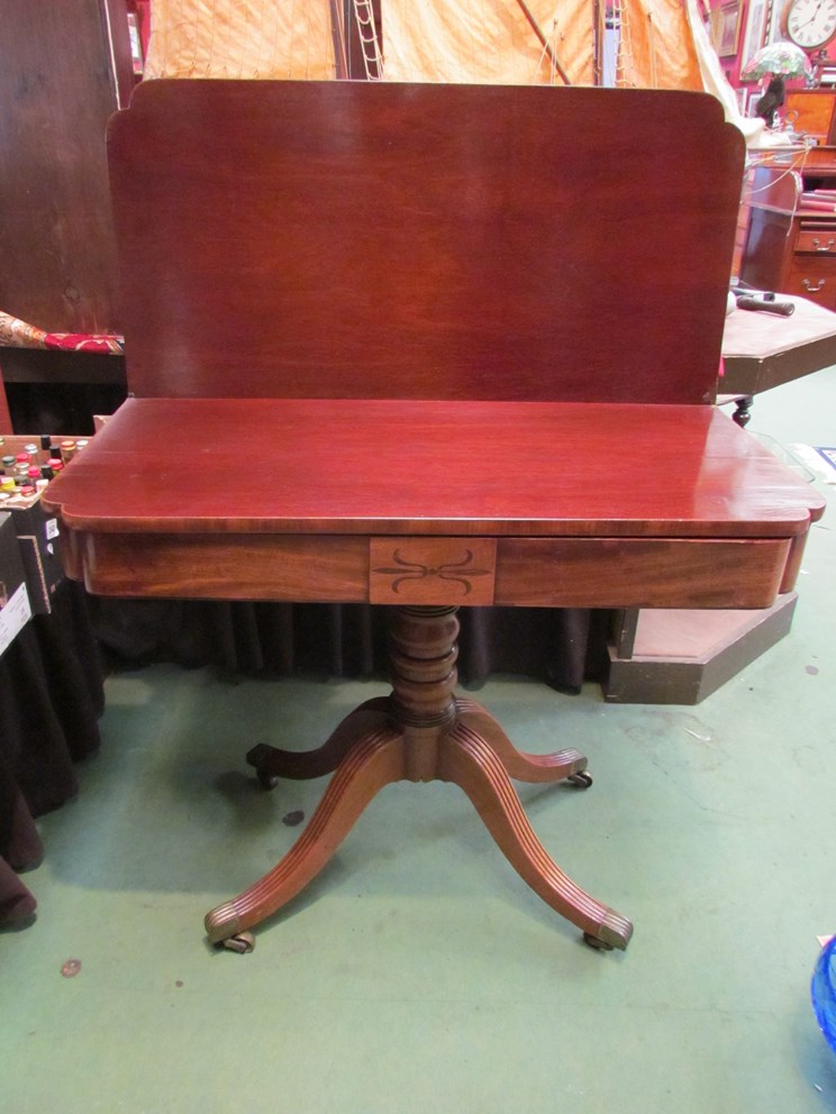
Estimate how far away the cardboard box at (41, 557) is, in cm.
104.1
